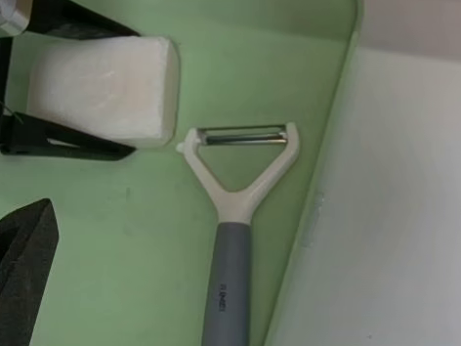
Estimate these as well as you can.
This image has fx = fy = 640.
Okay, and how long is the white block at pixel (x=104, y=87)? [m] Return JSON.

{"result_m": 0.089}

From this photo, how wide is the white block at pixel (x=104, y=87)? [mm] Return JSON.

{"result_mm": 57}

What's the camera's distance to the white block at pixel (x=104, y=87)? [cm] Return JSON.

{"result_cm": 35.6}

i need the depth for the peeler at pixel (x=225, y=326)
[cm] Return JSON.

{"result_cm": 32.3}

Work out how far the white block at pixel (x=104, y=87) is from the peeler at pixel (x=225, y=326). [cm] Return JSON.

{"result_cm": 15.1}

